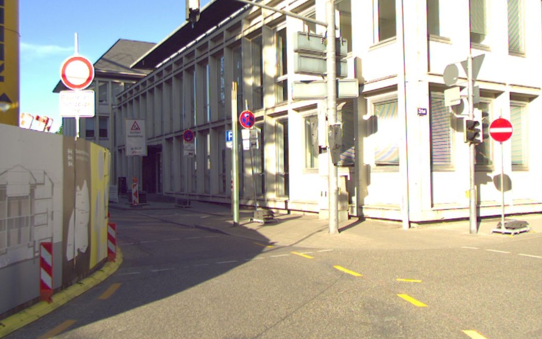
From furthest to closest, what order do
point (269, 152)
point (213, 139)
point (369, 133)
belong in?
1. point (213, 139)
2. point (269, 152)
3. point (369, 133)

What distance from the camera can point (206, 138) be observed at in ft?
93.3

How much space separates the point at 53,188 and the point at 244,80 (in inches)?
693

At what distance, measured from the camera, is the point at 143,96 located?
38576 millimetres

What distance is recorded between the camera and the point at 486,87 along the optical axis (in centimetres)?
1665

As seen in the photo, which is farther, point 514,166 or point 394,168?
point 514,166

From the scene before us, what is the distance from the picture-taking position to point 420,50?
14666 mm

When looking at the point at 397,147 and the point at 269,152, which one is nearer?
the point at 397,147

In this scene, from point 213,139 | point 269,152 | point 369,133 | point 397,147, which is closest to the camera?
point 397,147

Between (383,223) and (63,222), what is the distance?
34.9 feet

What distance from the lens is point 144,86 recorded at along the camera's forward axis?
37.4m

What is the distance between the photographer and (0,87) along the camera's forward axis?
2216cm

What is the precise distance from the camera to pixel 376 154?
1645 centimetres

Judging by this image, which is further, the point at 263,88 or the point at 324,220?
the point at 263,88

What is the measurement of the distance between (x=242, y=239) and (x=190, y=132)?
12.5 m

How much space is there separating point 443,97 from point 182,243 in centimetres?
879

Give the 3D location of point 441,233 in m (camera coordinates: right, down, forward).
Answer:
(4.17, 1.52, 13.25)

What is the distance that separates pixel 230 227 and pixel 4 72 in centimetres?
1430

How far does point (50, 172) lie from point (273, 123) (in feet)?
52.1

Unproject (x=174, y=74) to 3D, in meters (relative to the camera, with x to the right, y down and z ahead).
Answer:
(-6.10, -5.78, 31.79)

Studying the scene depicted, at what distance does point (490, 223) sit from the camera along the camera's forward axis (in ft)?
49.2

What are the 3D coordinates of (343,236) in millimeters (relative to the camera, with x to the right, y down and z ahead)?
(1762, 1593, 13086)

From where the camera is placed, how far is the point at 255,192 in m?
23.2
